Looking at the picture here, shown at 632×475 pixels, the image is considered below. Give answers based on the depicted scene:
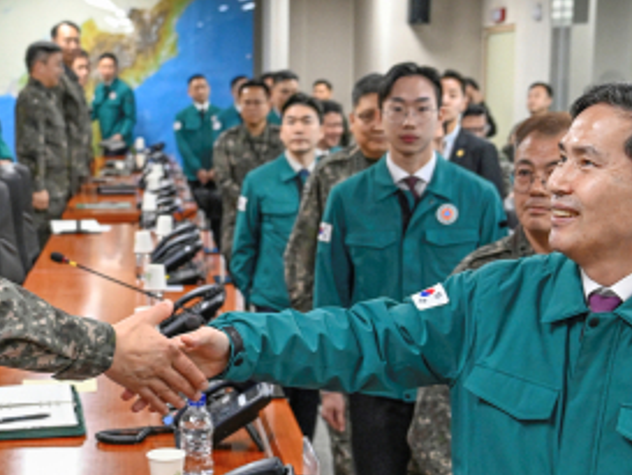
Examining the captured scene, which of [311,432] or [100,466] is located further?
[311,432]

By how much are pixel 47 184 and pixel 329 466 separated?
151 inches

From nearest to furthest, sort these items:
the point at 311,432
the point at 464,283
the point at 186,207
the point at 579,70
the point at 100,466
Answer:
the point at 464,283 → the point at 100,466 → the point at 311,432 → the point at 186,207 → the point at 579,70

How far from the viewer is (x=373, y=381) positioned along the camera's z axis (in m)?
1.74

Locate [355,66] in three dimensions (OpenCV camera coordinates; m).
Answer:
(0.56, -2.50, 15.86)

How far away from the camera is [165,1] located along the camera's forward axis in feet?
48.0

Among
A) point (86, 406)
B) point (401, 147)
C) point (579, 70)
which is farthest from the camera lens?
point (579, 70)

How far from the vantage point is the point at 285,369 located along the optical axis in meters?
1.73

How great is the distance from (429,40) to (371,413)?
11321 millimetres

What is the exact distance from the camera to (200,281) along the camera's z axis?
185 inches

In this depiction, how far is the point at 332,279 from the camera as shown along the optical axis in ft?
10.5

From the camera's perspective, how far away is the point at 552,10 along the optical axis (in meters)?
11.6

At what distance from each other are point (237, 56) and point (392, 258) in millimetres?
12124

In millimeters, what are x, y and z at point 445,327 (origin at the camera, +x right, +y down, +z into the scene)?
(206, 146, 1717)

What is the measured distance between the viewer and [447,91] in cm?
734

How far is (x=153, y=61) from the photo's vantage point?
588 inches

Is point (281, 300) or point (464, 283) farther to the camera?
point (281, 300)

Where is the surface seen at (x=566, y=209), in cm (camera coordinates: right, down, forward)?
(36, -4, 159)

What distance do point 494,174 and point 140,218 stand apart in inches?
92.4

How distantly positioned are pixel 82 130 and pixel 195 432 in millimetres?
6923

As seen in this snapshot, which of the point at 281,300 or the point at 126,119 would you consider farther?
the point at 126,119

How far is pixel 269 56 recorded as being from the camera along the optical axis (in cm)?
1431

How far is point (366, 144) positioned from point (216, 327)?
9.06 feet
